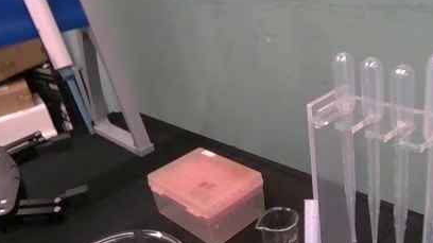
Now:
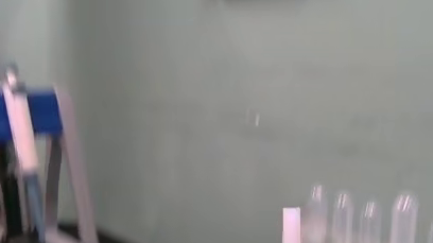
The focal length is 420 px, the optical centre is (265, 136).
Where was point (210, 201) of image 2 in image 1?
[255, 79]
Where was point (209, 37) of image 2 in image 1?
out of view
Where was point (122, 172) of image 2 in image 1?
[166, 59]
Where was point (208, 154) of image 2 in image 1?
[247, 31]
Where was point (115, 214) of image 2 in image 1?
[167, 101]
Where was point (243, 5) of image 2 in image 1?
out of view
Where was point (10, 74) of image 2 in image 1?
out of view
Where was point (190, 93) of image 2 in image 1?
out of view
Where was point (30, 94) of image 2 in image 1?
out of view
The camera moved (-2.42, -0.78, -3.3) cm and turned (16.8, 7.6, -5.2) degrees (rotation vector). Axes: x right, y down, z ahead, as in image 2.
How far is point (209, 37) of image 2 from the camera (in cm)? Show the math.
Same point in image 1: out of view, so can't triangulate
Depth by eye ≈ 91.1 cm
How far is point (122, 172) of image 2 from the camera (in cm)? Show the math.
Same point in image 1: (166, 59)
Lens distortion: small
Without the rotation = (166, 59) rotated by (-16.8, -7.6, 5.2) degrees = (109, 171)
Disparity in x = 109 − 122 = -13 px
Pixels from centre = 109 − 265 = -156 px
Depth = (focal length × move right − pixels from centre × move ahead) / disparity = (420 × (-2.42) − (-156) × (-3.3)) / (-13) = (-1016.4 − 514.8) / (-13) = -1531.2 / (-13) = 117.8 cm
